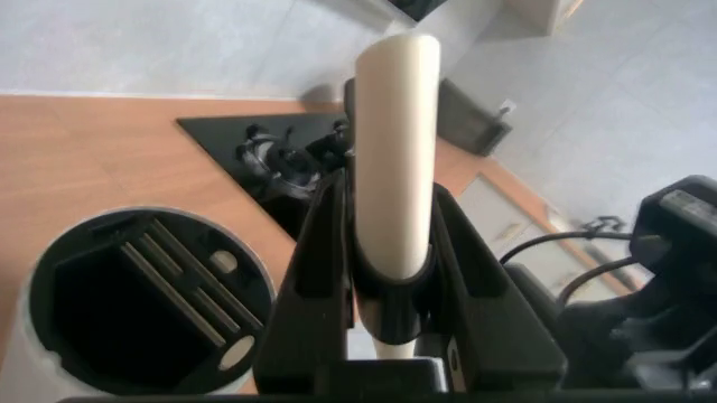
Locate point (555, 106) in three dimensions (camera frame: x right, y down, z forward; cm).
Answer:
(95.2, -47.1, 174.2)

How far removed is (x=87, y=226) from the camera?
21.7 cm

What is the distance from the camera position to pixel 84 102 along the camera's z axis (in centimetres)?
56.8

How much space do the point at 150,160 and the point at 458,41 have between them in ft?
5.35

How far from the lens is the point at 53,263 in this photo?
19.0 centimetres

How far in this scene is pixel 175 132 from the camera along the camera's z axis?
65.2cm

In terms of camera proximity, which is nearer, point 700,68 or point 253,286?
point 253,286

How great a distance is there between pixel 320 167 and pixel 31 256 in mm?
517

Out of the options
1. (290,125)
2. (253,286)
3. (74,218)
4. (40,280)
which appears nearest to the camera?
(40,280)

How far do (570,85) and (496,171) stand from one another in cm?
51.5

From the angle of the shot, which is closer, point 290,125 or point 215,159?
point 215,159

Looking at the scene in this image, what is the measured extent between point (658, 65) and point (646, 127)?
0.828ft

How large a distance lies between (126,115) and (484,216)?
1494mm

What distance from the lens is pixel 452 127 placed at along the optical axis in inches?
71.12

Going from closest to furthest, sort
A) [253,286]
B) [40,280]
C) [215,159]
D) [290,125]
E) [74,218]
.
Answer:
[40,280]
[253,286]
[74,218]
[215,159]
[290,125]

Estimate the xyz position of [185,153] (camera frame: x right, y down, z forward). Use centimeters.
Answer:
(-30.1, -8.7, 62.5)

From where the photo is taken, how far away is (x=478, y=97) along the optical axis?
1943 millimetres

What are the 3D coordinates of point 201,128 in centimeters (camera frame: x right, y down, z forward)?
(-30.8, -14.8, 70.4)

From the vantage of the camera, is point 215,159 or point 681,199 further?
point 215,159

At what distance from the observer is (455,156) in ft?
5.63

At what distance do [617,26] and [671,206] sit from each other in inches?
71.87

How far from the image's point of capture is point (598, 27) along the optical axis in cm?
159.9

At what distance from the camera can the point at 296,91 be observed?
3.387 ft
